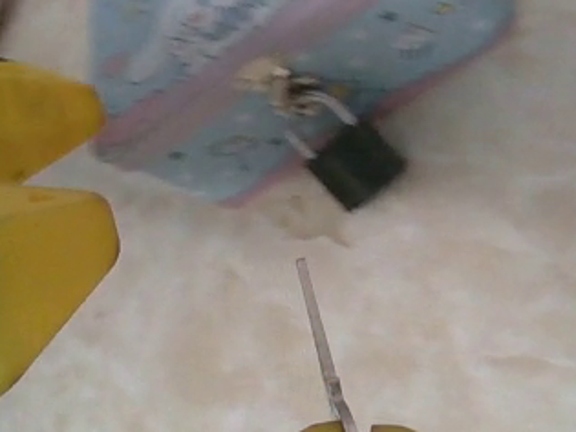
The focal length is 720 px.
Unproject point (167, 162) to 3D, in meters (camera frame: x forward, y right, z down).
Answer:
(0.313, -0.051, -0.023)

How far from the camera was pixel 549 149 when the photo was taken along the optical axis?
0.253m

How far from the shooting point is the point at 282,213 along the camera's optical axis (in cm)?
33.4

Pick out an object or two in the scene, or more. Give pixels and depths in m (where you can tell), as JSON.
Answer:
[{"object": "padlock", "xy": [353, 165], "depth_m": 0.284}, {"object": "key", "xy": [324, 352]}]

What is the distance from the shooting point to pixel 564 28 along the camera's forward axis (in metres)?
0.264

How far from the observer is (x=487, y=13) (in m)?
0.267

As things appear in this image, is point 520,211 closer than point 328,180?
Yes

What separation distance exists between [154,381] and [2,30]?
40.1cm

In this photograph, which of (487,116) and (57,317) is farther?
(487,116)

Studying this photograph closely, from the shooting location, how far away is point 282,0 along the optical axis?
0.854 ft

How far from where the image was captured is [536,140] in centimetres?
25.8

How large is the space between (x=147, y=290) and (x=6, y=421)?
128mm

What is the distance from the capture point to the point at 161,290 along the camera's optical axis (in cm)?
37.3

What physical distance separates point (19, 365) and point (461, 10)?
0.654 feet

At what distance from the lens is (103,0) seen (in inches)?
13.84

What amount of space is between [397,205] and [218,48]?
94 mm

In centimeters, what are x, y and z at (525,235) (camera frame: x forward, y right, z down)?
(24.9, 8.4, 0.7)
